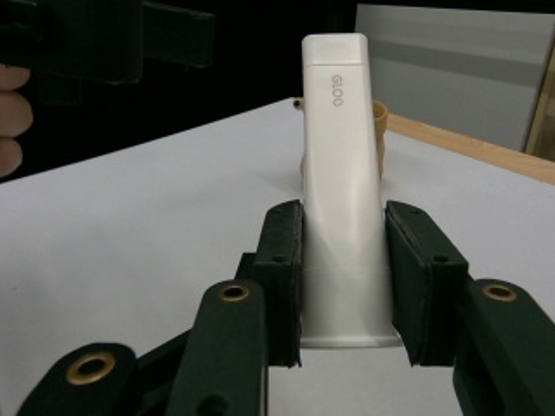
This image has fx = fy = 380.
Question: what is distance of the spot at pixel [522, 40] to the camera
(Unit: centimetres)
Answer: Close to 116.6 cm.

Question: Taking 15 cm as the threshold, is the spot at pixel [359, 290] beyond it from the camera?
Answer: No

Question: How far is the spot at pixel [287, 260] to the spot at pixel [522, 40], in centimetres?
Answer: About 147.6 cm apart.

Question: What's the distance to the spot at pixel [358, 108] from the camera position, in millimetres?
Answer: The spot at pixel [358, 108] sits about 91 mm away.

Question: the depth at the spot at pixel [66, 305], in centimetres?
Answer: 28.0 cm from the camera.

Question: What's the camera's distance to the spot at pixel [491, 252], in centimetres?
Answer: The camera is 27.7 cm from the spot at pixel [491, 252].

